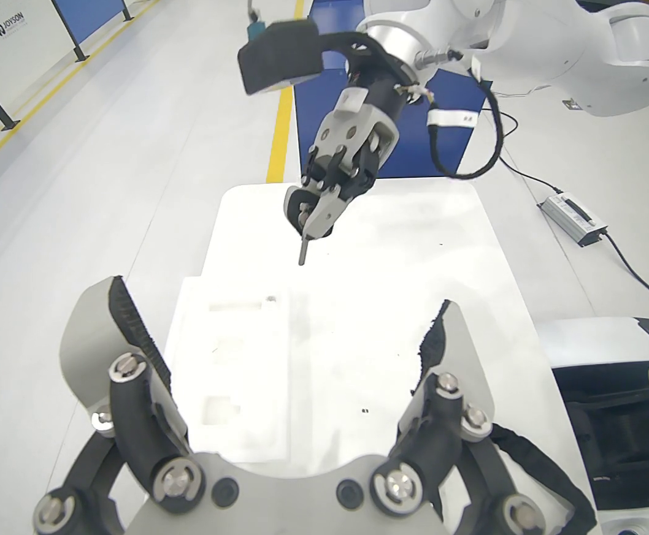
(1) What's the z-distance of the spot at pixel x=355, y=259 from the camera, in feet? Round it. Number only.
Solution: 2
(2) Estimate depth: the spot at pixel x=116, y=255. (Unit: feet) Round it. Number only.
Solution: 5
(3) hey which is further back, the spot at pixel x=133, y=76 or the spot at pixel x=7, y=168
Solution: spot at pixel x=133, y=76
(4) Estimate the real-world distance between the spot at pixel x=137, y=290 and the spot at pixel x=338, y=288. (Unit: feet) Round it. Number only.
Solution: 4
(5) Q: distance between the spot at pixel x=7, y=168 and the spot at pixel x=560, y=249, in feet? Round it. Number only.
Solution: 12
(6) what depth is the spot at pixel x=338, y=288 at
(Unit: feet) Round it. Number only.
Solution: 2
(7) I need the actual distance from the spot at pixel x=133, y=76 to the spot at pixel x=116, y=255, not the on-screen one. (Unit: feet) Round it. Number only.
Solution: 8
